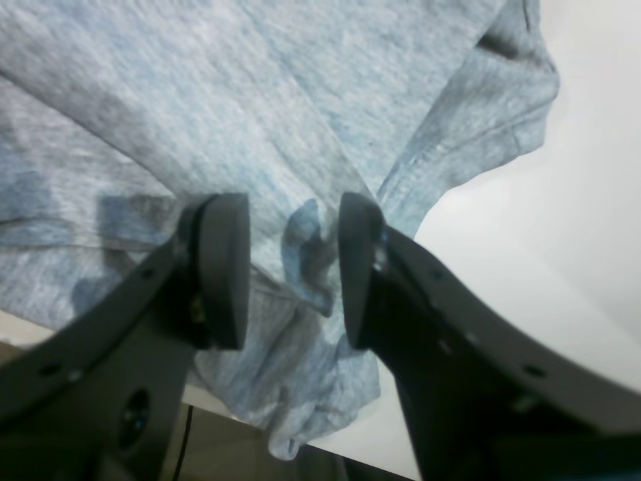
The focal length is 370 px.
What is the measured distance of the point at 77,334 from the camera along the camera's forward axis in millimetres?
63

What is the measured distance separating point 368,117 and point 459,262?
0.108 metres

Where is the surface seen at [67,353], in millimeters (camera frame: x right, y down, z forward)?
(-42, 19, 59)

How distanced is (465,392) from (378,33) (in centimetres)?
11.7

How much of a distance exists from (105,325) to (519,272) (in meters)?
0.217

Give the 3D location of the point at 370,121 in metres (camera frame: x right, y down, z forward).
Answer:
(0.018, -0.044, 0.136)

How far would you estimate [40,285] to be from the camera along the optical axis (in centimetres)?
12.8

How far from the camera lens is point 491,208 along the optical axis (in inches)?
7.81

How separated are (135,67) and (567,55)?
194 millimetres

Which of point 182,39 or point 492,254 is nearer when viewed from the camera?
point 182,39

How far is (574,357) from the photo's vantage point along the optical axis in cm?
25.2

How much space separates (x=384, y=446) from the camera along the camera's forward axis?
0.755ft

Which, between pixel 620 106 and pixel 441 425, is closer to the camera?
pixel 441 425

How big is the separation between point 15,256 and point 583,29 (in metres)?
0.262

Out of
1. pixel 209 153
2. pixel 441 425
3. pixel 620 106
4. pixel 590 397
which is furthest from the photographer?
pixel 620 106

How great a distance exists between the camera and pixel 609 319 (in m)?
0.248

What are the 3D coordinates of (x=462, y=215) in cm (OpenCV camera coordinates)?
(7.5, -1.3, 19.6)

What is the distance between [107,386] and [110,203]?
0.272ft

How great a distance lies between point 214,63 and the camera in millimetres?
125

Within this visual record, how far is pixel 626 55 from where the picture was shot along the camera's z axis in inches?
7.37

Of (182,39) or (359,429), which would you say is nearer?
(182,39)

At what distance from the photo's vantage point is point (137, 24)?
0.381 feet

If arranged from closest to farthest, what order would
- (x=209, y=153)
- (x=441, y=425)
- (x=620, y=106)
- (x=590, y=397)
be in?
(x=590, y=397) < (x=441, y=425) < (x=209, y=153) < (x=620, y=106)
